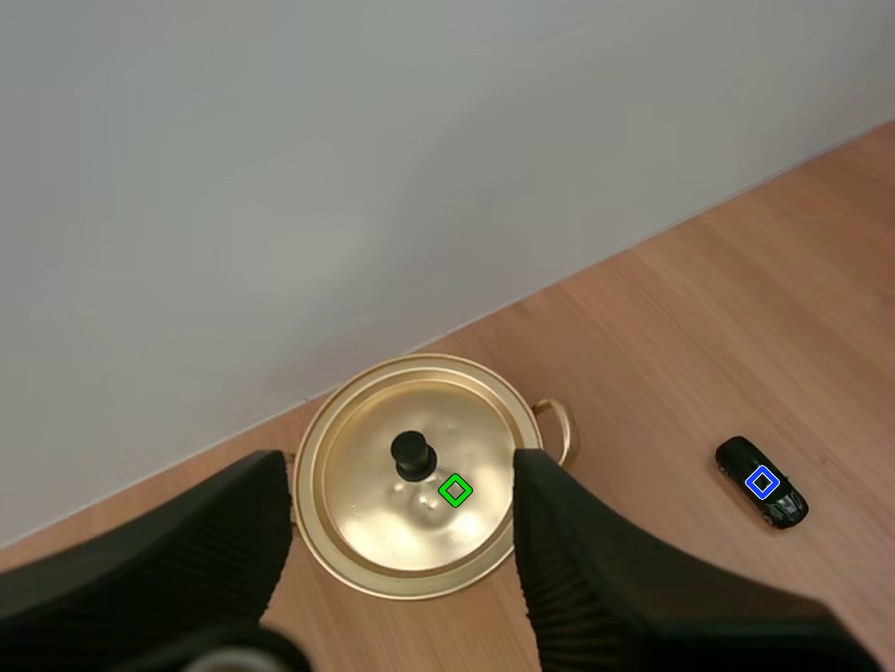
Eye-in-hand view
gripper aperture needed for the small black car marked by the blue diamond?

2.7 centimeters

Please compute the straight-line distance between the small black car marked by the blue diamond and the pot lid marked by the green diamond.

21.6 centimeters

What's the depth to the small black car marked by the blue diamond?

37.5 centimeters

